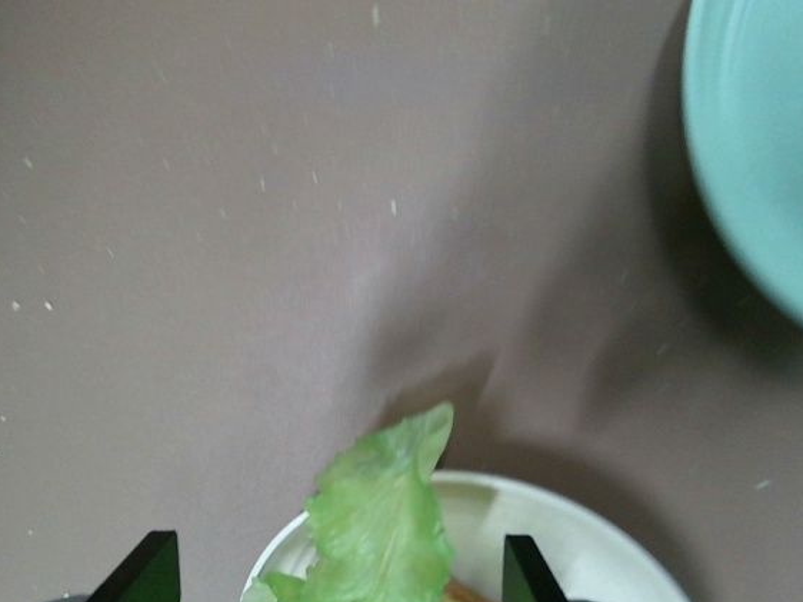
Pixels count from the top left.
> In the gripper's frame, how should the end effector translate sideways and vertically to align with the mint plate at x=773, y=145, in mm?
The gripper should go 135 millimeters to the right and 121 millimeters up.
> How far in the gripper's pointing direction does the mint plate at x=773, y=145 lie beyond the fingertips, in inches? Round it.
1 inch more.
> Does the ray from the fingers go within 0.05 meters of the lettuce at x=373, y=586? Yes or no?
yes
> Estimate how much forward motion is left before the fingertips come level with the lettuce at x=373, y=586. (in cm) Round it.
Looks like 4 centimeters.
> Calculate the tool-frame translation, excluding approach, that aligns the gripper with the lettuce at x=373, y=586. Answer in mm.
The sideways and vertical offset from the gripper's axis to the lettuce at x=373, y=586 is 7 millimeters to the right and 36 millimeters down.
